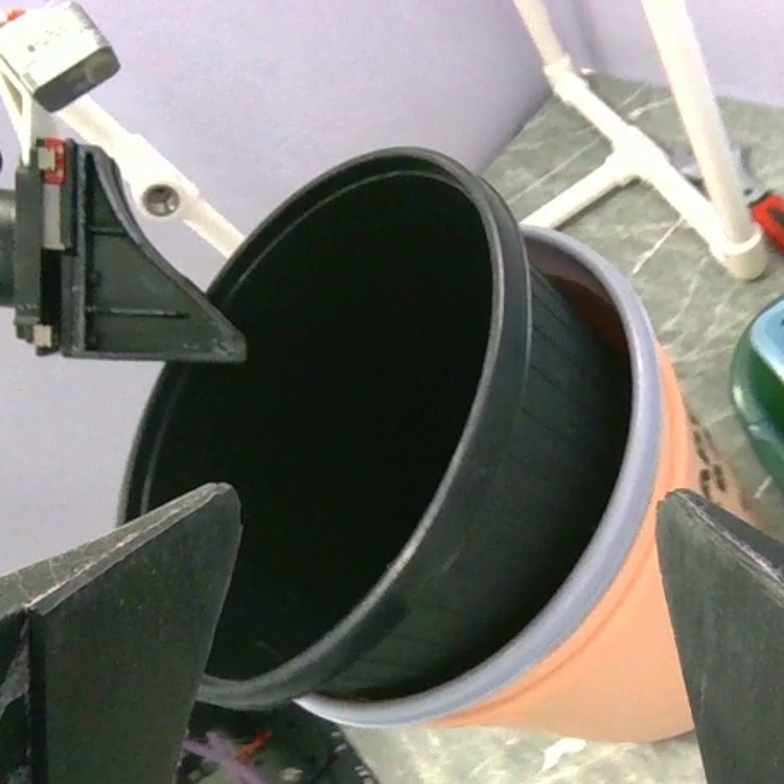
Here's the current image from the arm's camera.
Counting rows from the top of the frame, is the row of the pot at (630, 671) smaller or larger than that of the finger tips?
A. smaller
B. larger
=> B.
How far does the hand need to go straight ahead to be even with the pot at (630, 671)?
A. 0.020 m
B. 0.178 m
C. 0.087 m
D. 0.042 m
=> D.
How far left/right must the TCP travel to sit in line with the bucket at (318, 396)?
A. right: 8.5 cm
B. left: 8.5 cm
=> B.
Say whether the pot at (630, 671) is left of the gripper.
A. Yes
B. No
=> B.
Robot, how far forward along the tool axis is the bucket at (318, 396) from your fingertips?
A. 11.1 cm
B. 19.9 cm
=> B.
